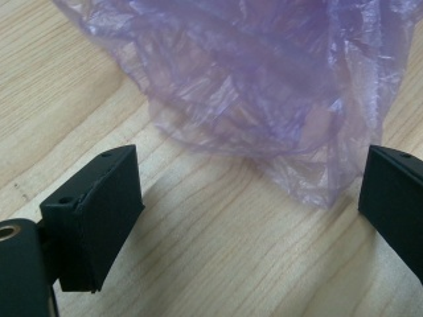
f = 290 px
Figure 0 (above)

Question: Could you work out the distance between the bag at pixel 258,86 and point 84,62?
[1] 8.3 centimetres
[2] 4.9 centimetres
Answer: 1

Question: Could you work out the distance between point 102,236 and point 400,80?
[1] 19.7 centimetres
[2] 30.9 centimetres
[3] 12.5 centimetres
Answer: 3

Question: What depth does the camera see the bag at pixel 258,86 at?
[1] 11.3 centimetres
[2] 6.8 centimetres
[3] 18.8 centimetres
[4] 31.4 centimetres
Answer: 1

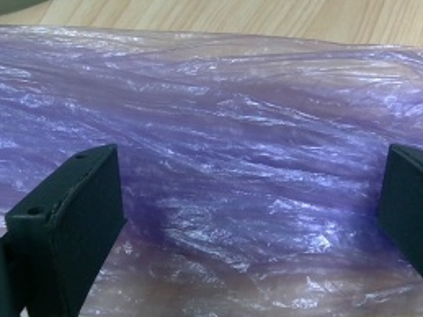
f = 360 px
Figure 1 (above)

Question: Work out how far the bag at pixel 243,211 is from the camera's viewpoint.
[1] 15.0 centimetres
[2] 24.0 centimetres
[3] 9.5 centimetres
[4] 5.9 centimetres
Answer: 3

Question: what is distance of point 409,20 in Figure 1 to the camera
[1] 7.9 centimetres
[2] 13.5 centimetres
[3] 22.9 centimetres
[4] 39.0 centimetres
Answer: 2

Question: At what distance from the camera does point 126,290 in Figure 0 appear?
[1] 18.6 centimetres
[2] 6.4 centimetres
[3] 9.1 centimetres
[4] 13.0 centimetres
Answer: 3

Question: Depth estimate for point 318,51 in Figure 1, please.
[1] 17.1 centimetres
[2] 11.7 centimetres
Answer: 2

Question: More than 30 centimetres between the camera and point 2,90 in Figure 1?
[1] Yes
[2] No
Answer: 2

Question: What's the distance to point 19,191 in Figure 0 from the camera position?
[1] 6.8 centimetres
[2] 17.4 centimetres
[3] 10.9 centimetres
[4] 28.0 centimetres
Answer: 3

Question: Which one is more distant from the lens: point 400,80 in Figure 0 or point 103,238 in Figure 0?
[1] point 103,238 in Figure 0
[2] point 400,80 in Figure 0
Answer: 2

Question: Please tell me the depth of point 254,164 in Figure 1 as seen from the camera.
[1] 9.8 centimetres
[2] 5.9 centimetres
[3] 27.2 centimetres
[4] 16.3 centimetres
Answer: 1

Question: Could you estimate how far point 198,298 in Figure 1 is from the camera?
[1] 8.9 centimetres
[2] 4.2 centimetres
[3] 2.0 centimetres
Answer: 1

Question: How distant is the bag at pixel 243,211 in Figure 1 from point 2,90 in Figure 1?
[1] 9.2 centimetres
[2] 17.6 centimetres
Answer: 1

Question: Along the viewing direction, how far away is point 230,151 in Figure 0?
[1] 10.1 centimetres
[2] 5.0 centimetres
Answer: 1

